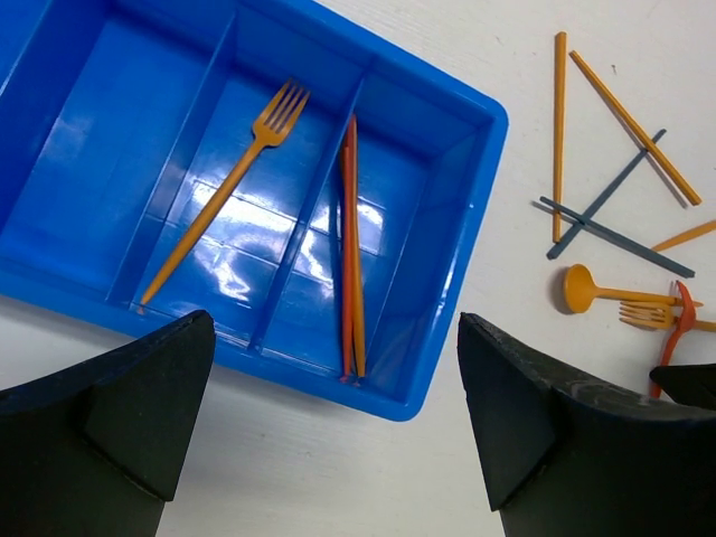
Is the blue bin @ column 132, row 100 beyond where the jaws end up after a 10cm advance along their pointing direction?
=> yep
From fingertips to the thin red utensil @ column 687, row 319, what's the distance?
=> Distance is 40.9cm.
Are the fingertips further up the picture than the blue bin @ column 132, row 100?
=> Nope.
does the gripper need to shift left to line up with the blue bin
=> yep
